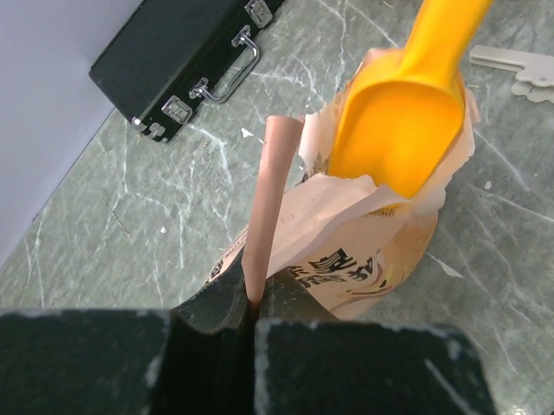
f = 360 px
Who is nearer to the camera, the spot at pixel 220,9 or the spot at pixel 61,163?
1: the spot at pixel 61,163
2: the spot at pixel 220,9
2
Who is nearer to the camera, the spot at pixel 546,3 or the spot at pixel 425,50?
1: the spot at pixel 425,50
2: the spot at pixel 546,3
1
Find the distance between the spot at pixel 61,163 and the spot at pixel 546,3.
1: 0.199 m
2: 0.385 m
3: 0.103 m
4: 0.744 m
4
Roughly how far is the spot at pixel 120,5 from the spot at pixel 134,41 in the actual scene?
1: 0.019 m
2: 0.160 m
3: 0.079 m
4: 0.039 m
3
